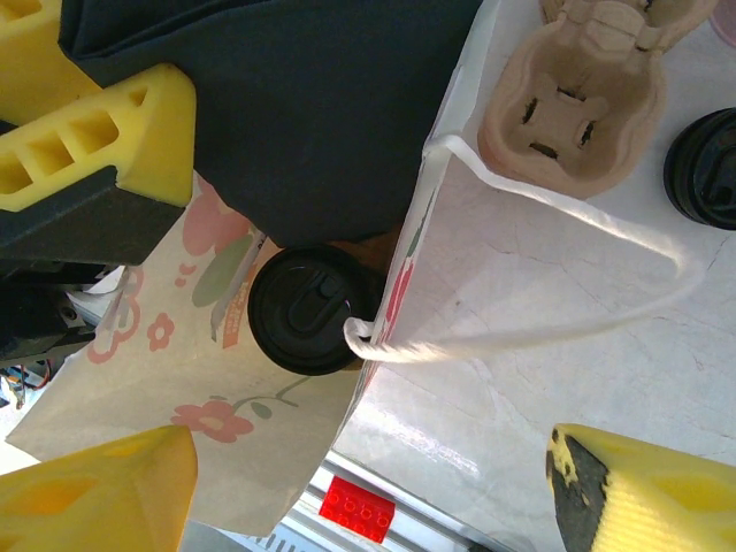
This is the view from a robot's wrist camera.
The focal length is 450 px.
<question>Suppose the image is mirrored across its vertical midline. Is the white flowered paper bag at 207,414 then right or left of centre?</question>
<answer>right</answer>
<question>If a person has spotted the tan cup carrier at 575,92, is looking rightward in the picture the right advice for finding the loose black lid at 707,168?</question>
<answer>yes</answer>
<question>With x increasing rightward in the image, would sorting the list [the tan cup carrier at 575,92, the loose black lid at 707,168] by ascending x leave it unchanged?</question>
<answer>yes</answer>
